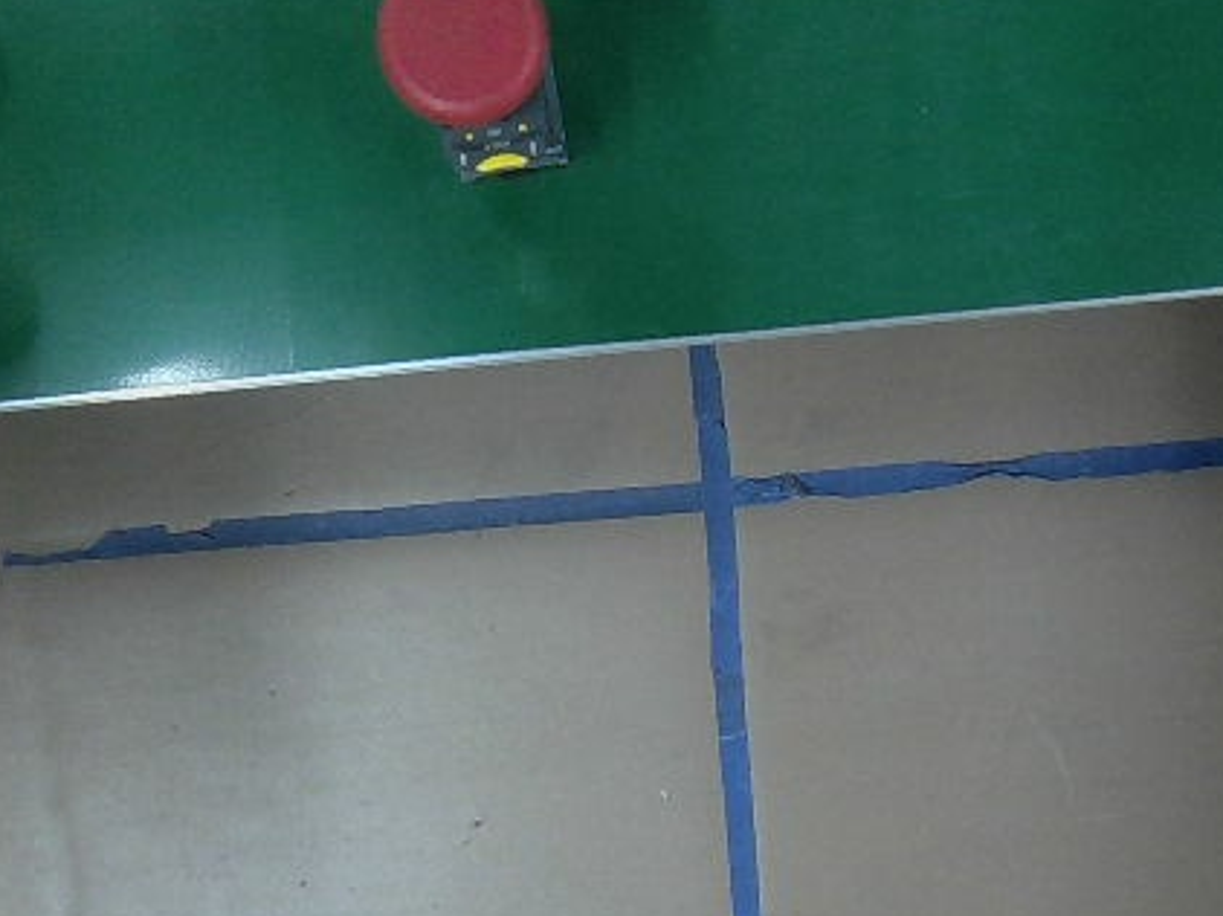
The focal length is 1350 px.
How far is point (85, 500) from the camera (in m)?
0.47
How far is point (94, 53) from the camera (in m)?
0.37
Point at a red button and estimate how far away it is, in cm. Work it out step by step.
Position in the image: (465, 39)
Opposite edges: (381, 43), (549, 43)
Apparent size = 549 − 381 = 168 px
Physical size ≈ 3.8 cm
Depth = focal length × physical size ÷ apparent size = 1350 × 3.8 ÷ 168 = 30.5 cm
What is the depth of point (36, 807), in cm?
48.7
